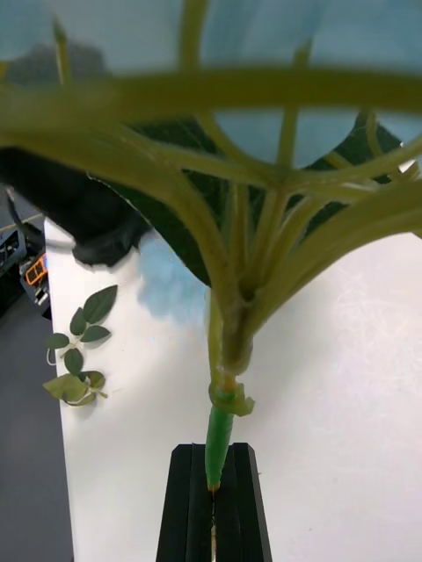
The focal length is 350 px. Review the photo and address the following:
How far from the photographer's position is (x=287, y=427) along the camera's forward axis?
0.337 metres

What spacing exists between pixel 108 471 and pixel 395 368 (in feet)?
1.140

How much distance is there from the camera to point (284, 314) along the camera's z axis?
15.57 inches

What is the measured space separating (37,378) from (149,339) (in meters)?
1.641

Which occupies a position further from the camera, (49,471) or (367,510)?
(49,471)

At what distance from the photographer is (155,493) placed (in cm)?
37.6

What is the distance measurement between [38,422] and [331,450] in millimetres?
1744

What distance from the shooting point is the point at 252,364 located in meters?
0.387

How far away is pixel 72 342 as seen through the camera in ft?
1.868

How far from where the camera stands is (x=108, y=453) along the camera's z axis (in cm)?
43.4

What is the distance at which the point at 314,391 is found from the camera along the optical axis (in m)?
0.340

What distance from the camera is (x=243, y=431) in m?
0.357

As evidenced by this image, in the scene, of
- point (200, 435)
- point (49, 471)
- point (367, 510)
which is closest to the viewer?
point (367, 510)

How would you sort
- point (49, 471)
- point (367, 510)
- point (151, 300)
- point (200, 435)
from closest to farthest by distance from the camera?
point (367, 510), point (200, 435), point (151, 300), point (49, 471)

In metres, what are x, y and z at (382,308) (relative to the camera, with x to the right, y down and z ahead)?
(0.175, 0.026, 0.342)

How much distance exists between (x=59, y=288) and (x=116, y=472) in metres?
0.390

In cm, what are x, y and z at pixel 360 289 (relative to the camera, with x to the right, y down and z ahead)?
(16.2, 0.8, 36.3)

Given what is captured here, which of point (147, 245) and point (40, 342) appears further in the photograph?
point (40, 342)

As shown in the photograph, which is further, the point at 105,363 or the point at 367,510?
the point at 105,363

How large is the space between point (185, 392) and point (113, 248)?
193mm

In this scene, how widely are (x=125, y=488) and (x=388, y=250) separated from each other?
1.309 feet

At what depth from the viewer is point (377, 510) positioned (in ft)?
0.891

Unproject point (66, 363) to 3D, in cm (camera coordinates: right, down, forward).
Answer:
(-21.9, 12.8, 53.8)
